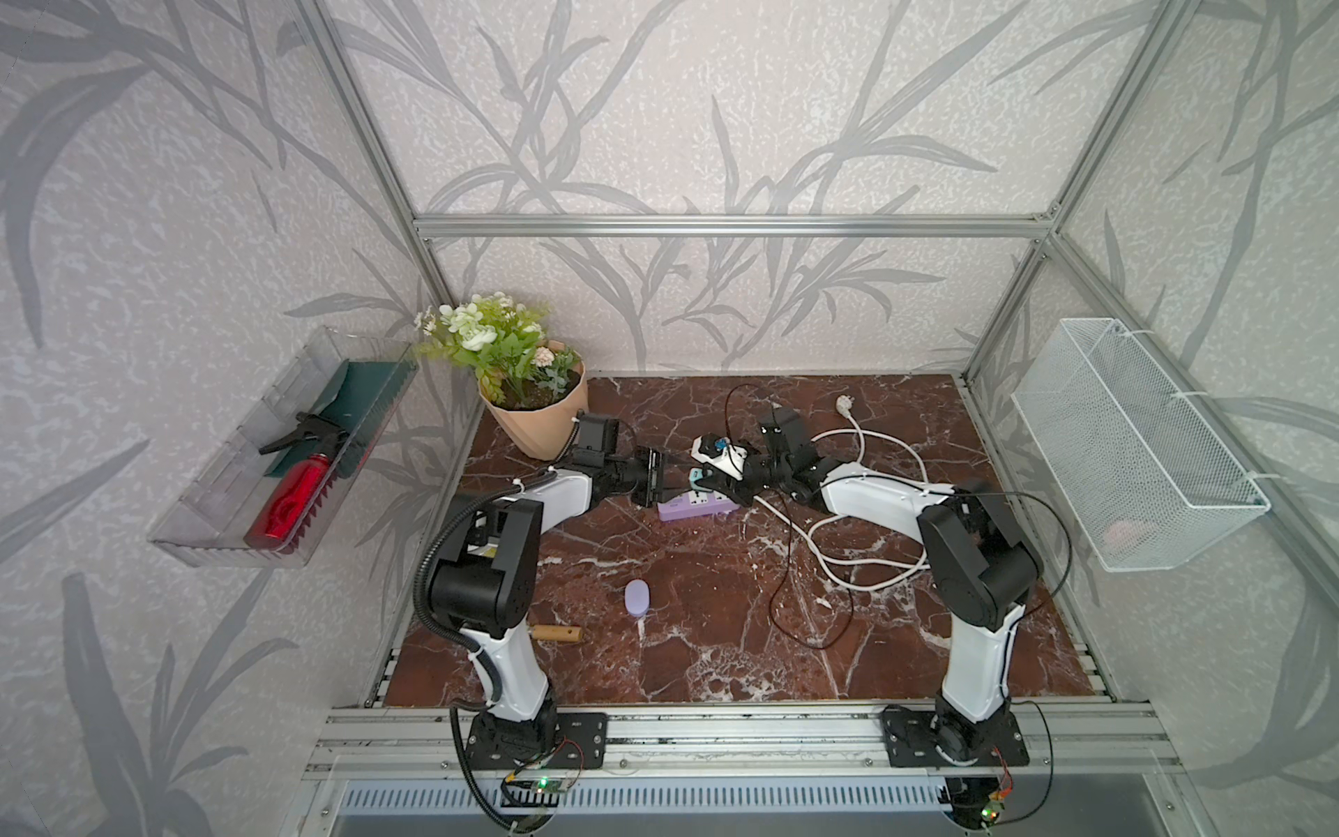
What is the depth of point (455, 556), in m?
0.508
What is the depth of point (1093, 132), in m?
0.845
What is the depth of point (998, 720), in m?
0.652
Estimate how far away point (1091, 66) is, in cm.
78.4
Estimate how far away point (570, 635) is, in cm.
83.0
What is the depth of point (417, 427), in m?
1.012
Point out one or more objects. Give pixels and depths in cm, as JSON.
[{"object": "black usb charging cable", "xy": [839, 643], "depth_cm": 84.3}, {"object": "red spray bottle", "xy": [296, 490], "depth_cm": 61.2}, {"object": "aluminium base rail", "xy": [1088, 741], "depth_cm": 76.3}, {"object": "green garden fork wooden handle", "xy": [554, 632], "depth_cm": 83.2}, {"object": "white wire mesh basket", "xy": [1157, 494], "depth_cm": 62.2}, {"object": "artificial white flower plant", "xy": [501, 338], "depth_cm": 88.7}]
